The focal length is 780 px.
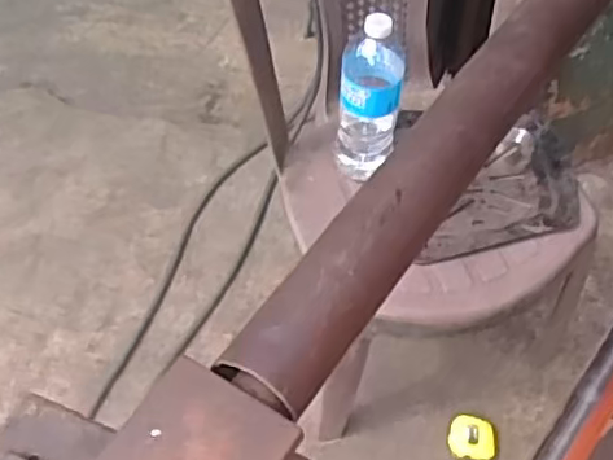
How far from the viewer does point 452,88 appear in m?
0.452

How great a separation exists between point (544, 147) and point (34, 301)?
95.4 cm

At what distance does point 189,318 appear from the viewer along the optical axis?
4.777ft

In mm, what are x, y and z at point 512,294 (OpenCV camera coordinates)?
(263, 83, 994)

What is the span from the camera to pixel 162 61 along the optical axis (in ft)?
6.095

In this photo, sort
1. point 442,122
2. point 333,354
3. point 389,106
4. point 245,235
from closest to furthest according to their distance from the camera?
point 333,354, point 442,122, point 389,106, point 245,235

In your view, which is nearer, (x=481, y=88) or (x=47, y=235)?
(x=481, y=88)

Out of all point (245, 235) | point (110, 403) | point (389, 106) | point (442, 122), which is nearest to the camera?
point (442, 122)

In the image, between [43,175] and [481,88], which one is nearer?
[481,88]

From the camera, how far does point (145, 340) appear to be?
1440 millimetres

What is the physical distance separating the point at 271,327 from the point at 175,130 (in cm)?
142.2

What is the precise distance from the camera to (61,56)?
6.126 feet

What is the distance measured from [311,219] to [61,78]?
40.10 inches

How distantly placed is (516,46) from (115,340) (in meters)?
1.113

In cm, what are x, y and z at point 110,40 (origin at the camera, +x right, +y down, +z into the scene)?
(-46.8, -45.3, 188.7)

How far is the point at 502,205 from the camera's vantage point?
104.9 centimetres

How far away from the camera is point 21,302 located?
1459 millimetres

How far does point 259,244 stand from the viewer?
157.1cm

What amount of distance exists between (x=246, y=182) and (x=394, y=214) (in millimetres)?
1227

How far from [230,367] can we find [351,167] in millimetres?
747

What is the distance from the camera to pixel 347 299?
1.231ft

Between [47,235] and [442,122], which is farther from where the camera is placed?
[47,235]

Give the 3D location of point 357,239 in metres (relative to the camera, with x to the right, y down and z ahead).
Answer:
(0.025, 0.005, 0.392)
